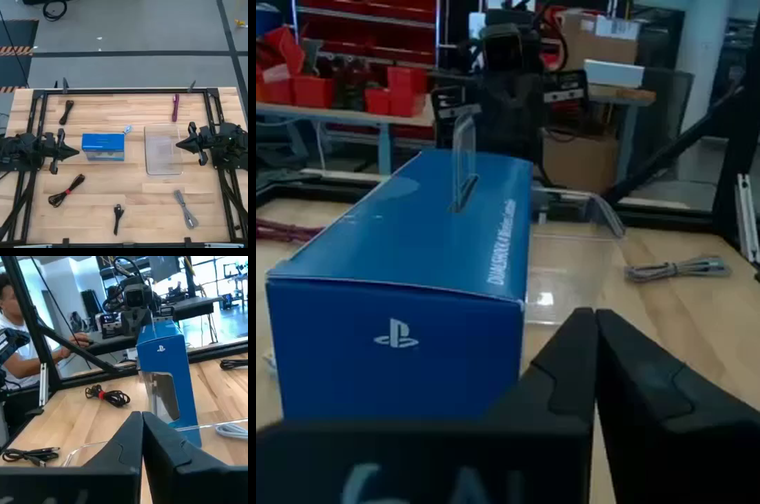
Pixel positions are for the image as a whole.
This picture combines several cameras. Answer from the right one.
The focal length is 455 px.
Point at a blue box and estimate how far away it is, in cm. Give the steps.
Position in the image: (410, 292)
Edge pixels: (274, 269), (528, 269)
Span in the image = 528 - 274 = 254 px
Physical span ≈ 6.7 cm
Distance = focal length * physical span / span in the image = 455 * 6.7 / 254 = 12.0 cm
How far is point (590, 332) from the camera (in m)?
0.090
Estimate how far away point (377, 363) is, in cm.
12.1
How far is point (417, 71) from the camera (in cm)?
213.7
